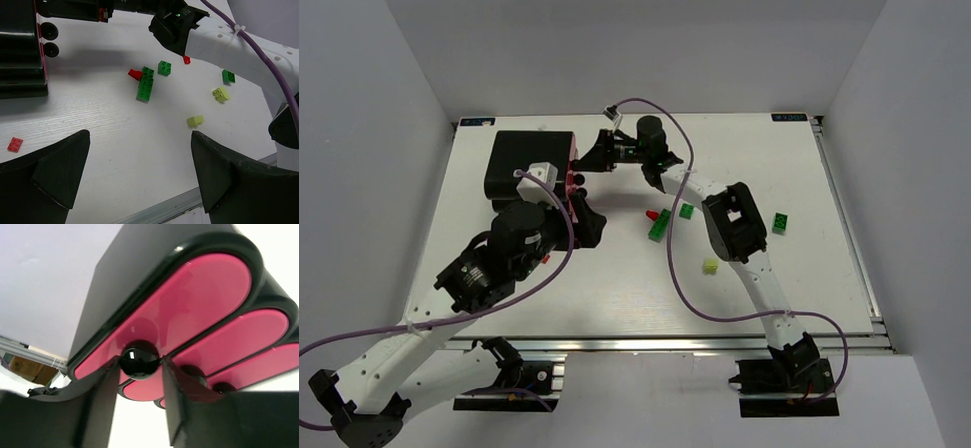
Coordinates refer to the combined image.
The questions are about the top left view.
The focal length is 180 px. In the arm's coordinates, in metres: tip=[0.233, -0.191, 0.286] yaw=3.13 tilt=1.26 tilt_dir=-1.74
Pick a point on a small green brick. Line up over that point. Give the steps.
Small green brick: pixel (164, 67)
Where the gripper would land: (88, 160)
Error right in the picture ~ 0.170 m
Error up in the picture ~ 0.251 m
Picture right, in the arm's axes = (cos(yaw), sin(yaw)) = (cos(3.13), sin(3.13)) = (-1.000, 0.012)
Picture up, in the arm's axes = (-sin(yaw), cos(yaw)) = (-0.012, -1.000)
Move = error right * picture right + error up * picture up = 0.170 * (-1.000, 0.012) + 0.251 * (-0.012, -1.000) = (-0.173, -0.249) m
Target = tip + move = (0.233, -0.191) + (-0.173, -0.249) = (0.060, -0.440) m
Length of the move = sqrt((-0.173)**2 + (-0.249)**2) = 0.303 m
Lined up to begin with (within 0.02 m)? 0.303 >= 0.02, so no
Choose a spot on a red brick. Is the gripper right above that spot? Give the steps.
Red brick: pixel (135, 73)
Where the gripper would land: (88, 160)
Error right in the picture ~ 0.090 m
Error up in the picture ~ 0.217 m
Picture right, in the arm's axes = (cos(yaw), sin(yaw)) = (cos(3.13), sin(3.13)) = (-1.000, 0.012)
Picture up, in the arm's axes = (-sin(yaw), cos(yaw)) = (-0.012, -1.000)
Move = error right * picture right + error up * picture up = 0.090 * (-1.000, 0.012) + 0.217 * (-0.012, -1.000) = (-0.093, -0.216) m
Target = tip + move = (0.233, -0.191) + (-0.093, -0.216) = (0.140, -0.407) m
Length of the move = sqrt((-0.093)**2 + (-0.216)**2) = 0.235 m
Lined up (within 0.02 m)? 0.235 >= 0.02, so no
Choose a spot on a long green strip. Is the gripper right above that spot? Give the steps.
Long green strip: pixel (146, 83)
Where the gripper would land: (88, 160)
Error right in the picture ~ 0.117 m
Error up in the picture ~ 0.191 m
Picture right, in the arm's axes = (cos(yaw), sin(yaw)) = (cos(3.13), sin(3.13)) = (-1.000, 0.012)
Picture up, in the arm's axes = (-sin(yaw), cos(yaw)) = (-0.012, -1.000)
Move = error right * picture right + error up * picture up = 0.117 * (-1.000, 0.012) + 0.191 * (-0.012, -1.000) = (-0.119, -0.190) m
Target = tip + move = (0.233, -0.191) + (-0.119, -0.190) = (0.114, -0.381) m
Length of the move = sqrt((-0.119)**2 + (-0.190)**2) = 0.224 m
Lined up (within 0.02 m)? 0.224 >= 0.02, so no
